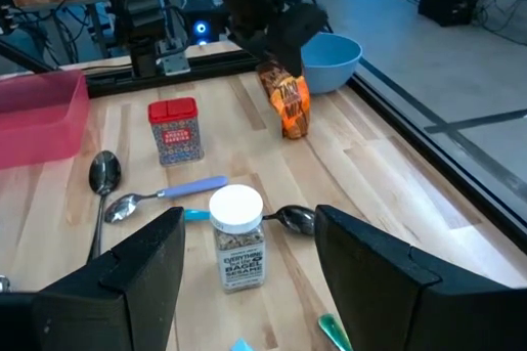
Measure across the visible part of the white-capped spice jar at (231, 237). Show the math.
Physical size ≈ 4.1 cm
Opposite edges: (215, 238), (263, 236)
Size in pixels = sqrt((263 - 215)^2 + (238 - 236)^2) = 48 px
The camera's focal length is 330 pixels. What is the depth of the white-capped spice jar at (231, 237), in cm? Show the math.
Depth = focal length * physical size / size in pixels = 330 * 4.1 / 48 = 28.2 cm
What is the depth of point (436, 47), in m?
2.695
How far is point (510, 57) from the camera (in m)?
2.465
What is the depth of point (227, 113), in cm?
58.2
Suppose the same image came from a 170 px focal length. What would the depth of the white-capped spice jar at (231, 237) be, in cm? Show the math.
Depth = focal length * physical size / size in pixels = 170 * 4.1 / 48 = 14.5 cm
